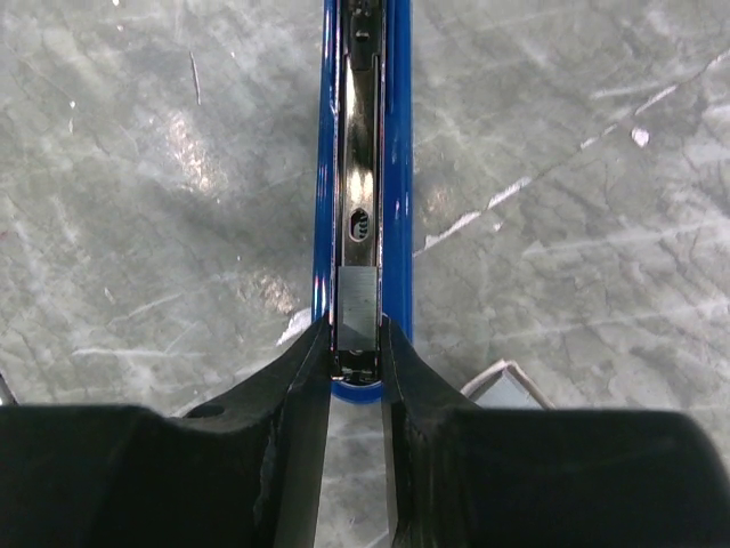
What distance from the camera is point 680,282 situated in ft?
0.524

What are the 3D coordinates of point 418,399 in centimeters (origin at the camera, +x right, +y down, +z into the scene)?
(0.8, 2.3, 8.0)

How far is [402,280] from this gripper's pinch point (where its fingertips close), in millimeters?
22

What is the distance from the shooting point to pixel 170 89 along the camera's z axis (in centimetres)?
17.4

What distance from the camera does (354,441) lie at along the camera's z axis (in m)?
0.042

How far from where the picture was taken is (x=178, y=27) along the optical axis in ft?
0.574

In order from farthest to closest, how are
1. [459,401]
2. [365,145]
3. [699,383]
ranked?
[699,383] → [365,145] → [459,401]

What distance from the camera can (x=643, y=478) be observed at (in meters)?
0.031

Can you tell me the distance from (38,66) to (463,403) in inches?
8.22

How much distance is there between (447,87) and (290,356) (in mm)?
118

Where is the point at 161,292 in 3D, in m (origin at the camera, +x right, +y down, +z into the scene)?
(-0.082, 0.008, 0.172)

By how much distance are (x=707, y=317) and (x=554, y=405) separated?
0.206 feet

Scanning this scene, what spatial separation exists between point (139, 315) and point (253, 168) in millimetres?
72

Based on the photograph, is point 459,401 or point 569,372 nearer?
point 459,401

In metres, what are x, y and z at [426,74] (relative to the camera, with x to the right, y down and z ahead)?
(0.020, -0.074, 0.168)

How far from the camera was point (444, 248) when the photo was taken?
0.166 metres

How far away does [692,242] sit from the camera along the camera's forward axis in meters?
0.160

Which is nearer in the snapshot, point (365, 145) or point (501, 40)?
point (365, 145)

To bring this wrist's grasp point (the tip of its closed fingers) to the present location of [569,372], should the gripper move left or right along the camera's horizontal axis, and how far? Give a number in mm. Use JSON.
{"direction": "right", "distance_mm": 76}

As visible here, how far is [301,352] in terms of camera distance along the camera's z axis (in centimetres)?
10.7

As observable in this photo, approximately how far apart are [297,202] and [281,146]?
0.022 metres

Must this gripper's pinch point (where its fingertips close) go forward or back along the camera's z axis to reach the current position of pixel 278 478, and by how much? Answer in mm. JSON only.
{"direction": "back", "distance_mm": 96}

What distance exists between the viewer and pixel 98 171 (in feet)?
0.576

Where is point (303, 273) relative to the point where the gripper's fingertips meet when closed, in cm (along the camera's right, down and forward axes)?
(-2.1, -1.8, 1.9)

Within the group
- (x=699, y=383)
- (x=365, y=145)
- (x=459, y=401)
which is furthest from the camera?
(x=699, y=383)

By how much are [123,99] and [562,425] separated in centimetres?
19.8

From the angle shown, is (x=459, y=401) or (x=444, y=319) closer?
(x=459, y=401)
